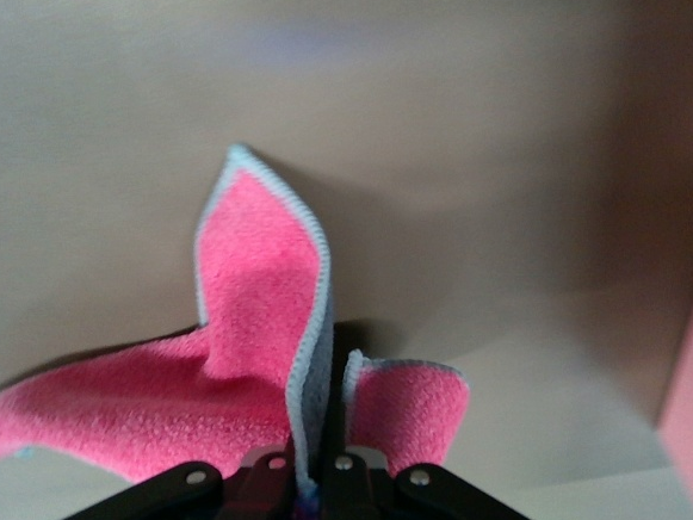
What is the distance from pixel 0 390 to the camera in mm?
234

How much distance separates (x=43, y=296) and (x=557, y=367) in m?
0.25

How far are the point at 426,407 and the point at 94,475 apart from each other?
0.770 feet

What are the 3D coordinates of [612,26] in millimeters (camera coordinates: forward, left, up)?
(148, -87, 77)

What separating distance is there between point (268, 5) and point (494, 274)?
5.50 inches

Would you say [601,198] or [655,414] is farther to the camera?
[655,414]

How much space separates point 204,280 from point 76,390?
78mm

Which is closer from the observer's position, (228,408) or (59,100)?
(59,100)

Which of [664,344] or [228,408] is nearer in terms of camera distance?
[228,408]

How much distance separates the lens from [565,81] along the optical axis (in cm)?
15.8

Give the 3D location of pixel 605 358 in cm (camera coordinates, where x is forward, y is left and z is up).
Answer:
(24.2, -13.8, -5.2)

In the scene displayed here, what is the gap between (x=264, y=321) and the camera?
18.6 centimetres

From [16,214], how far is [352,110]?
0.442ft

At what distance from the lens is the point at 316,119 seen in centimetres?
16.2

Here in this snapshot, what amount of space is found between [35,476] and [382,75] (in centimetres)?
30.3

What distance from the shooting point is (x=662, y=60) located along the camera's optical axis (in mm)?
155

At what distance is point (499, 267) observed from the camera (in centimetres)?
20.4

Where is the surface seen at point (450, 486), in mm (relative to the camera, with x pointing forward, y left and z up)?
(106, -24, -53)

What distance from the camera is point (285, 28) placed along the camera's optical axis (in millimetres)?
145

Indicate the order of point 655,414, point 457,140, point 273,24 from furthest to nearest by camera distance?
point 655,414
point 457,140
point 273,24

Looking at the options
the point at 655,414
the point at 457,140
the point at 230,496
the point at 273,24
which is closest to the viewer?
the point at 230,496

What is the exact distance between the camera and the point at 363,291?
8.18 inches

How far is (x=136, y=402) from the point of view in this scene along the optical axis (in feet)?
0.62
